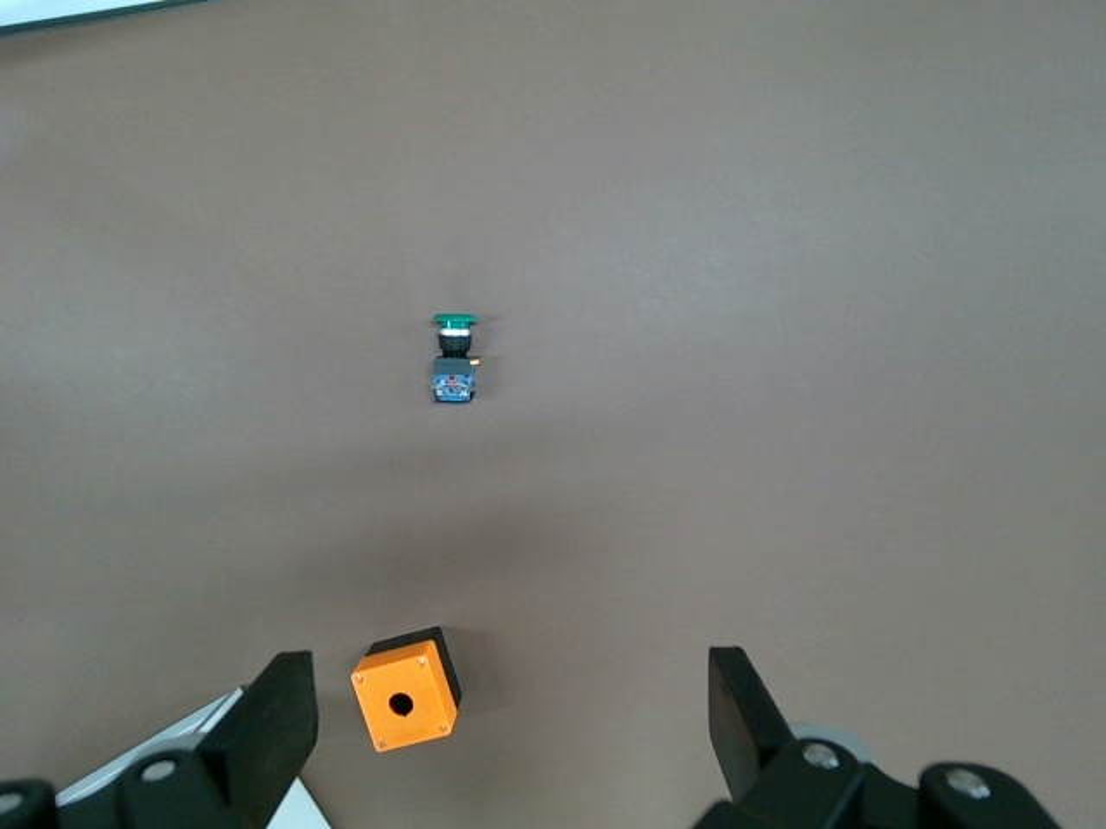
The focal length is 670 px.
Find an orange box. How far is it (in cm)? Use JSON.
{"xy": [405, 681], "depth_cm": 59.2}
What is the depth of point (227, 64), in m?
0.596
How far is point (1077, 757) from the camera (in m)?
0.646
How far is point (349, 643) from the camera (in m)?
0.656
